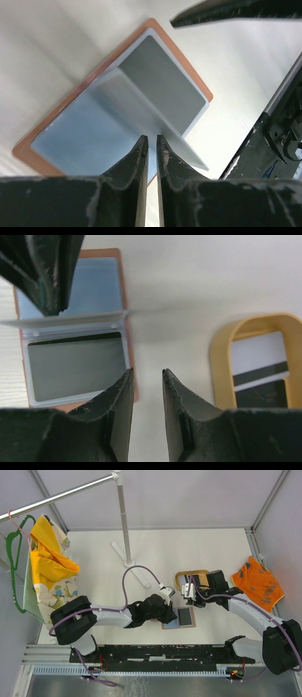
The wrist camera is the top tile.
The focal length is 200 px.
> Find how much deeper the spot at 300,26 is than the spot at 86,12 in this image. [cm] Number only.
15.4
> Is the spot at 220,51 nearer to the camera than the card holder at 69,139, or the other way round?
card holder at 69,139
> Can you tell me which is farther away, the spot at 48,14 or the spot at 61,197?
spot at 48,14
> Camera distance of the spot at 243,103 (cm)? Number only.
25.3
